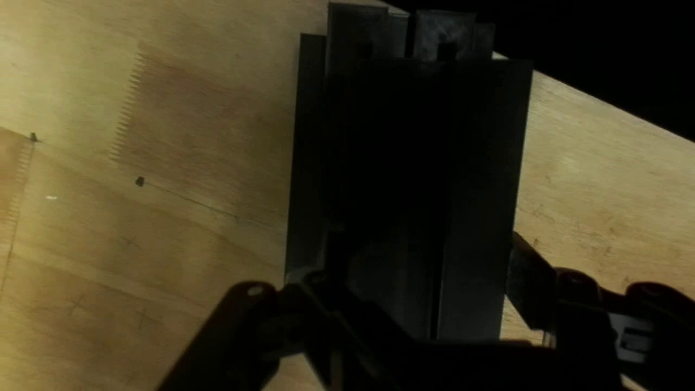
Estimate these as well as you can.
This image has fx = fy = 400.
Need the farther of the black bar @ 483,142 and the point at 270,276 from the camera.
It would be the point at 270,276.
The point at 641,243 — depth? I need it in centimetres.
25.7cm.
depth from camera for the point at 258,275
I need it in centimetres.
The point at 258,275 sits about 25.8cm away.
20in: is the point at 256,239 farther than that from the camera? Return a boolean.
false
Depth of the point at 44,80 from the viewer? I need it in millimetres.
228mm from the camera.
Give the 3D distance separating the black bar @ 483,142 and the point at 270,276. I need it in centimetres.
~17.2cm
